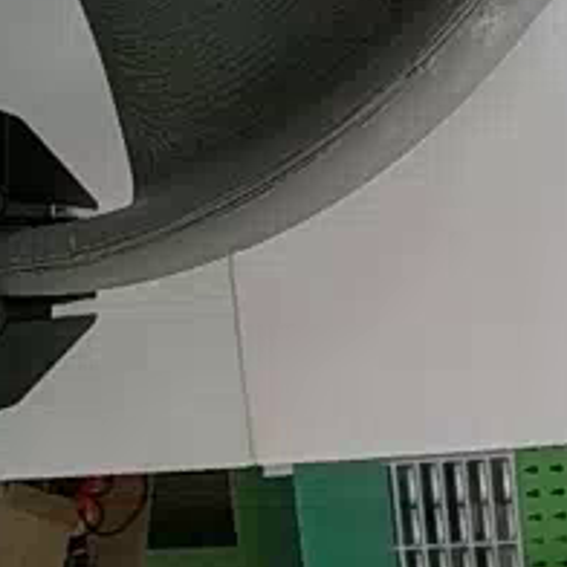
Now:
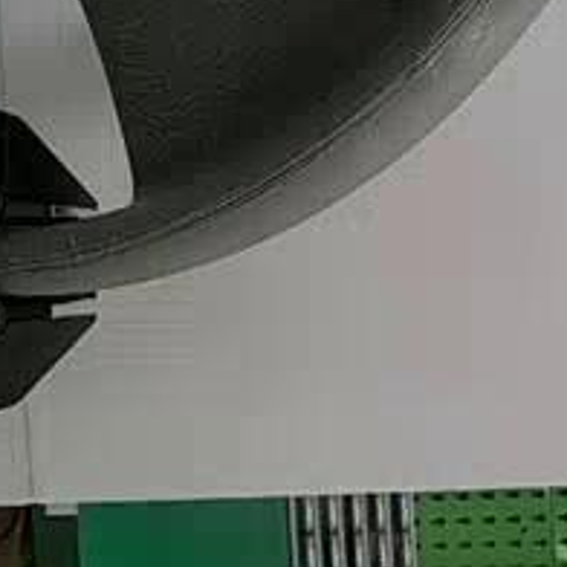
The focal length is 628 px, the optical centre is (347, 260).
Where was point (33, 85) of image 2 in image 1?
hidden
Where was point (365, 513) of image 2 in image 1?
[468, 484]
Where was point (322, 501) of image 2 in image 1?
[424, 472]
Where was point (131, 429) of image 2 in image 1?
[347, 392]
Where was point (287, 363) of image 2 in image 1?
[497, 322]
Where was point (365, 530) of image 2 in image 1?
[468, 502]
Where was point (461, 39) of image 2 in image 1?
moved
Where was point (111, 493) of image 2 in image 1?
[329, 453]
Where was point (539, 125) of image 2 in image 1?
out of view
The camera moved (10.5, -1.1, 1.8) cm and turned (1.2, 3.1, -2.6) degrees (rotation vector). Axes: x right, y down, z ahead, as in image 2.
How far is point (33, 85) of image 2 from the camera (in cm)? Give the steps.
Match in image 1: hidden, so can't triangulate
Depth ~ 37.4 cm
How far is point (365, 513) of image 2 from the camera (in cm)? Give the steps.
Match in image 1: (468, 484)
Lens distortion: small
Without the rotation = (468, 484) rotated by (-1.2, -3.1, 2.6) degrees = (423, 501)
Shift in x = 423 - 365 = 58 px
Pixels from centre = 423 - 347 = 76 px
Depth = (focal length * move right - pixels from centre * move ahead) / shift = (628 * 10.5 - 76 * 1.8) / 58 = (6594 - 136.8) / 58 = 6457.2 / 58 = 111.3 cm
